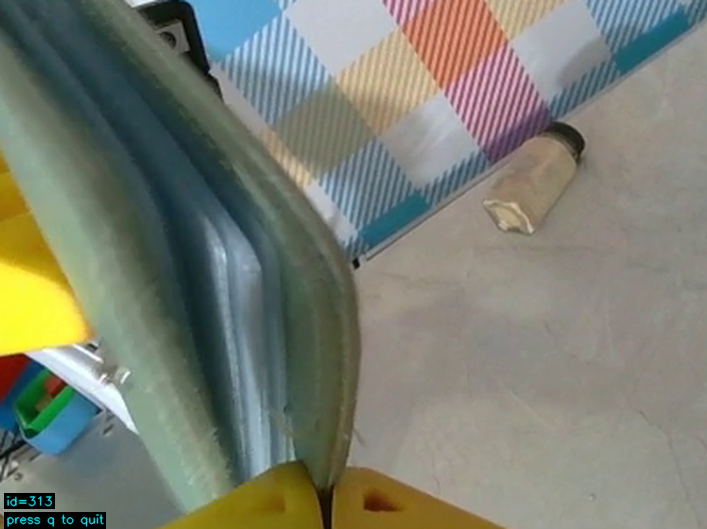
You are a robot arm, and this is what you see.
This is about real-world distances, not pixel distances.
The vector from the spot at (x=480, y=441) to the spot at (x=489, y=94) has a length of 42.8 centimetres.
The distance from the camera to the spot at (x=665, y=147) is 60.7 centimetres.
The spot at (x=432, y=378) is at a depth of 58.4 centimetres.
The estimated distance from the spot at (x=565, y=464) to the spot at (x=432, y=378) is 14.7 centimetres.
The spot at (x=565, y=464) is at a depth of 46.0 centimetres.
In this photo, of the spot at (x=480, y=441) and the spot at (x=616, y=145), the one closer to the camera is the spot at (x=480, y=441).
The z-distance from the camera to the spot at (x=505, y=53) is 76.5 centimetres.
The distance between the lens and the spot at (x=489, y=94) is 78.7 centimetres.
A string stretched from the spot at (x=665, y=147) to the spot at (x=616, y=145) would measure 5.1 centimetres.
